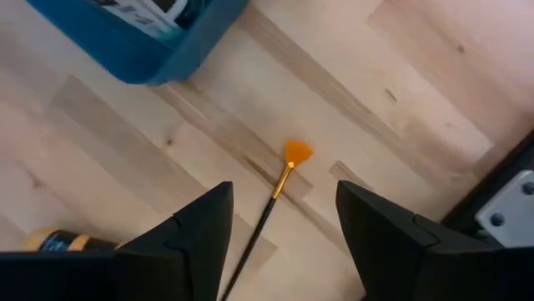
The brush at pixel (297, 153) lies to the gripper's right.
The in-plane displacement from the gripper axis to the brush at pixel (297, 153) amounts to 0.6 inches to the right and 0.9 inches down.
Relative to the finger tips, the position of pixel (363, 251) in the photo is lower.
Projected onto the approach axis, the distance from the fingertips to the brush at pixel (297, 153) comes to 4.1 inches.
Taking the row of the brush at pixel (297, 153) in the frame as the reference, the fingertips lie below it.
